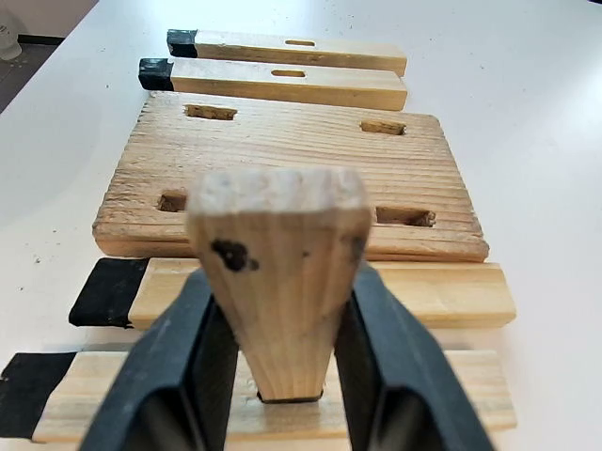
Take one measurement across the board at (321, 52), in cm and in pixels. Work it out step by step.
True span ~ 20.2 cm
Endpoints: (168, 40), (406, 60)
Span in pixels = sqrt((406 - 168)**2 + (60 - 40)**2) = 239 px
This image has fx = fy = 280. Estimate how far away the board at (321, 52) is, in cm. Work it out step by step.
Depth = focal length * true span / span in pixels = 280 * 20.2 / 239 = 23.7 cm
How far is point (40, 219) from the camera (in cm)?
16.5
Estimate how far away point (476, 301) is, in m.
0.130
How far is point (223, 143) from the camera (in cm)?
15.9
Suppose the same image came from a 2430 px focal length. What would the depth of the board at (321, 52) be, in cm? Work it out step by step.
Depth = focal length * true span / span in pixels = 2430 * 20.2 / 239 = 205.4 cm
